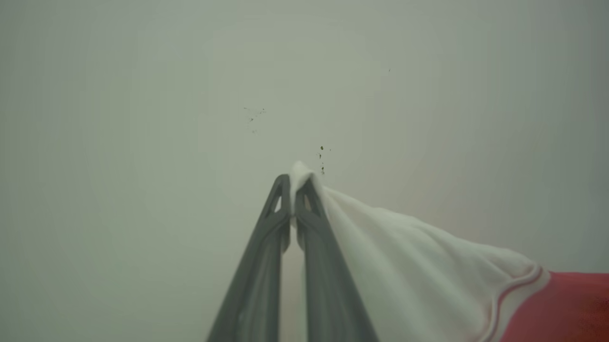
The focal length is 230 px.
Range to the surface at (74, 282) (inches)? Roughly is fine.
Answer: About 9 in from the camera.
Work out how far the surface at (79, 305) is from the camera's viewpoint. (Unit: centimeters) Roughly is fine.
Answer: Its depth is about 22 cm.
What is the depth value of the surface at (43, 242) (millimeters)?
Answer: Roughly 227 mm.
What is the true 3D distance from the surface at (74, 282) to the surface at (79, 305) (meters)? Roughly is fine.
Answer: Estimated: 0.02 m.
